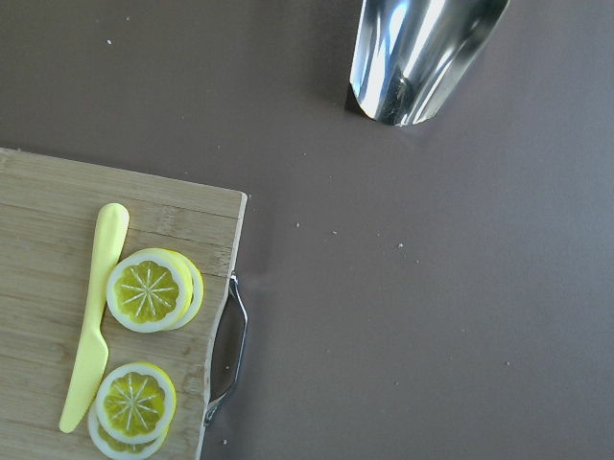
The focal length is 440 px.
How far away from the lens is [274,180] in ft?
1.12

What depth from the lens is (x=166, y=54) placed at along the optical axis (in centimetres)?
34.4

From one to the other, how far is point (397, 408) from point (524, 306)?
12.4cm

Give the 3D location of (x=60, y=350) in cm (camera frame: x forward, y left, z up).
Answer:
(32.6, 18.2, -9.0)

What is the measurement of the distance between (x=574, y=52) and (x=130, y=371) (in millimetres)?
408

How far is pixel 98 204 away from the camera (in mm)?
326

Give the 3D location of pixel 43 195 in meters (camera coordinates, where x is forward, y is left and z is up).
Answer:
(0.327, 0.195, 0.025)

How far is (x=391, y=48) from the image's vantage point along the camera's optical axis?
318mm

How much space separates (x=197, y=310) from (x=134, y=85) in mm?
180

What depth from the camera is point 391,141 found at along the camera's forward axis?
13.36 inches

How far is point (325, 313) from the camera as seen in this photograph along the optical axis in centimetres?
33.9

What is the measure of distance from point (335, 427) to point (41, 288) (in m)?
0.24

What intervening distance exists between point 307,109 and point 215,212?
10.6cm

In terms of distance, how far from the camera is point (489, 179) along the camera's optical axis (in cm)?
33.7

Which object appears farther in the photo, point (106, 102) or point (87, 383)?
point (106, 102)

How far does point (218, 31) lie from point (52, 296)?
0.777ft

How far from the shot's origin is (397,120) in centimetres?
33.1

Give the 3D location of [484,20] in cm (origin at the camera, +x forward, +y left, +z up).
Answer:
(31.2, -12.6, 14.7)

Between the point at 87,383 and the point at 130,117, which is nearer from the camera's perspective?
the point at 87,383

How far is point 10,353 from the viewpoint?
12.88 inches
